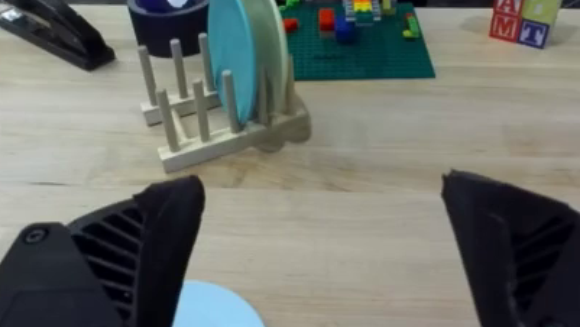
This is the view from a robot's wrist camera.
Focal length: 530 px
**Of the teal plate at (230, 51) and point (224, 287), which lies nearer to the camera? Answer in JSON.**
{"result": "point (224, 287)"}

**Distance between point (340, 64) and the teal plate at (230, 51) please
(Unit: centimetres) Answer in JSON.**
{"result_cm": 14.0}

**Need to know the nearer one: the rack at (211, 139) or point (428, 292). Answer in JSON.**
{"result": "point (428, 292)"}

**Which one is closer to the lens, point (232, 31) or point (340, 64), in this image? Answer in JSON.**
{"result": "point (232, 31)"}

